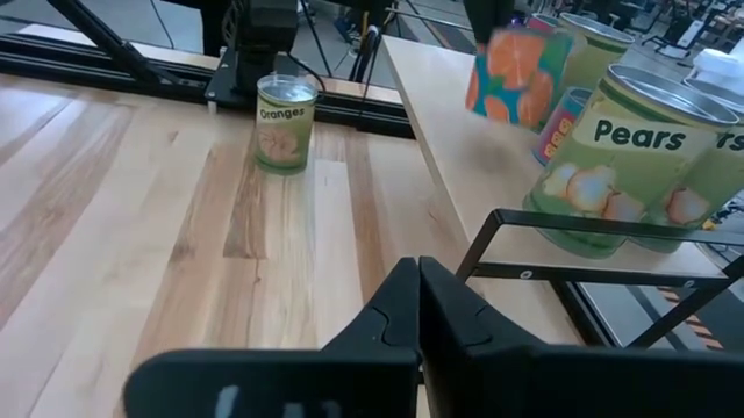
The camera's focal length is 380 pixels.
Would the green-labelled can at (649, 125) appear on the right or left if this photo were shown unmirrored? right
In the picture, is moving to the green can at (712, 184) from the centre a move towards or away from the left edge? away from
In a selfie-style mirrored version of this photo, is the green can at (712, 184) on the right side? no
